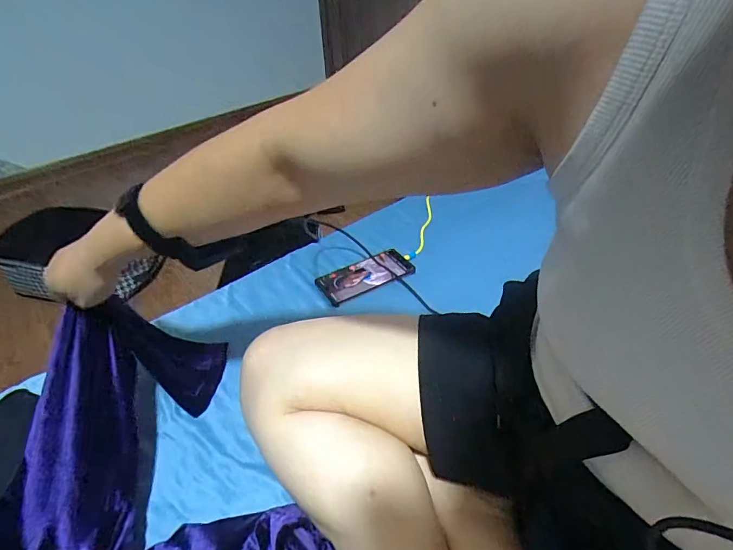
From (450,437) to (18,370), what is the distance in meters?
1.386

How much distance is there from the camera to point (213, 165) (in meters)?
0.312

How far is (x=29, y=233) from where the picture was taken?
1273mm

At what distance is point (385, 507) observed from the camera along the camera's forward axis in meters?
0.366

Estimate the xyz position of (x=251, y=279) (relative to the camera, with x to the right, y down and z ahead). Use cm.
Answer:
(-21.0, 0.8, 74.7)

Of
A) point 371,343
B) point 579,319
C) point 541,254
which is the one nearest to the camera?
point 579,319

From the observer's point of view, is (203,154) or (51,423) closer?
(203,154)

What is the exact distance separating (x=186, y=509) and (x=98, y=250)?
29.0cm

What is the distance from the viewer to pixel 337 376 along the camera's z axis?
1.396 feet

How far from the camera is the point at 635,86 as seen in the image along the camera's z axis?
0.166 m

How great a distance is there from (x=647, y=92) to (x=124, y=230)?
38.3 cm

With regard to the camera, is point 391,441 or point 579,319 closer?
point 579,319

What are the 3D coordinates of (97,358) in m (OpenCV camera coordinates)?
(-0.297, 0.092, 0.454)

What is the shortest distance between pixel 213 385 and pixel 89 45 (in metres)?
1.092

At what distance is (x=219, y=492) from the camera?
46.2 centimetres

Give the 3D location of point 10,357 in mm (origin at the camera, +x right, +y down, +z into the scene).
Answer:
(-1050, 242, 1210)

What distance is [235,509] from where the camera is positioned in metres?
0.446

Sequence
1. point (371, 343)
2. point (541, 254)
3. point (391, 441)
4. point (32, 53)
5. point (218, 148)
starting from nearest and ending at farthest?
point (218, 148), point (391, 441), point (371, 343), point (541, 254), point (32, 53)

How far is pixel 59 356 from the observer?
44.0 centimetres

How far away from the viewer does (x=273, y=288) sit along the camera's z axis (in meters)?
0.723

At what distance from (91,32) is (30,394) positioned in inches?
36.51

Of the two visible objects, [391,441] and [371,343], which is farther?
[371,343]

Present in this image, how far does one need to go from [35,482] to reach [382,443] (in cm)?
35.4
